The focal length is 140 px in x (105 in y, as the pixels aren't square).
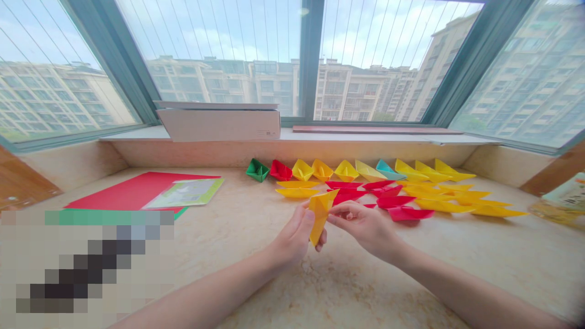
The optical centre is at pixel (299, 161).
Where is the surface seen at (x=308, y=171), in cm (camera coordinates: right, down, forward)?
(3.3, 5.1, 55.2)

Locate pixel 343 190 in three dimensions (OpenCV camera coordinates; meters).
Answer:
(0.135, 0.117, 0.453)

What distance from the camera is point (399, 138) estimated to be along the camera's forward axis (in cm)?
60.0

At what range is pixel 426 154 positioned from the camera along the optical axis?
0.639 m

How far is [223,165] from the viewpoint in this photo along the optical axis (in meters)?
0.627

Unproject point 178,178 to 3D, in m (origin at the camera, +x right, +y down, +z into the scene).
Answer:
(-0.438, 0.077, 0.520)

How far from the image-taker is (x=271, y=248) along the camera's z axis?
213 mm

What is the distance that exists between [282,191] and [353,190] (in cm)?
22.2

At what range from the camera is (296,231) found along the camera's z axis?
0.225 m

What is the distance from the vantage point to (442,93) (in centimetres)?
76.4

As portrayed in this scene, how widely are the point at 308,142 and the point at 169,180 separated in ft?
1.721

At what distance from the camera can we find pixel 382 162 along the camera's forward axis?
24.24 inches

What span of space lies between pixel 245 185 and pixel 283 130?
0.354 m

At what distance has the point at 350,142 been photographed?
584 mm

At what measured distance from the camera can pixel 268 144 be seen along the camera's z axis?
1.851 ft

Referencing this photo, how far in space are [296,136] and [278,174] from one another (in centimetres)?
20.8

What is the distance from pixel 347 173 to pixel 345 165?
0.057 m
